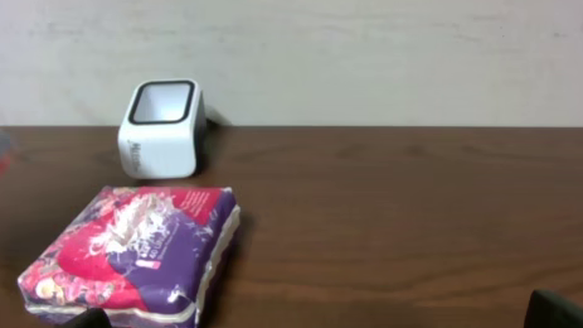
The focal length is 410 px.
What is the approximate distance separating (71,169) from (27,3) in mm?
247

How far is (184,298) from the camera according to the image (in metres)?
0.27

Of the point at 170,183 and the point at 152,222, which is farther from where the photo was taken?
the point at 170,183

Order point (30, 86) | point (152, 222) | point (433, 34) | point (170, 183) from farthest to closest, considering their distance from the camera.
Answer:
point (30, 86)
point (433, 34)
point (170, 183)
point (152, 222)

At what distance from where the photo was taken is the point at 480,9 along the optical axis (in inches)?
20.42

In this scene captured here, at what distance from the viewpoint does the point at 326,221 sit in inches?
15.97

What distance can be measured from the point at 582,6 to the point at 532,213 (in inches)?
11.55

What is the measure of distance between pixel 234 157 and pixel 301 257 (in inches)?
8.51

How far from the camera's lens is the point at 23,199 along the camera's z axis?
0.47m

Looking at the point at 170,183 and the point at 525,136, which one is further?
the point at 525,136

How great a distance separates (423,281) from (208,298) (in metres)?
0.17

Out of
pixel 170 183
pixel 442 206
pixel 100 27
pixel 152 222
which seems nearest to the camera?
pixel 152 222

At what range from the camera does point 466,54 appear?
0.55 metres

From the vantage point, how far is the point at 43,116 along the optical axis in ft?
2.18

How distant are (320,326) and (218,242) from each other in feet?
0.34

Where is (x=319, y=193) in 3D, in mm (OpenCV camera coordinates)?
(31, 33, 452)

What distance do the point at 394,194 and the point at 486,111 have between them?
23.8 cm

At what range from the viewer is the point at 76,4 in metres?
0.58

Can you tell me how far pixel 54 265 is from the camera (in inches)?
11.28

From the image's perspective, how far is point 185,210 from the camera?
0.33 m

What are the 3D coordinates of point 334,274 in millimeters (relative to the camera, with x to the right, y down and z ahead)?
(36, 93, 340)

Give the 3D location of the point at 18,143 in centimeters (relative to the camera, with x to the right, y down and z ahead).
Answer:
(-39.8, -3.0, 61.1)

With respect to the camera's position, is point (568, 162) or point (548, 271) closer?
point (548, 271)
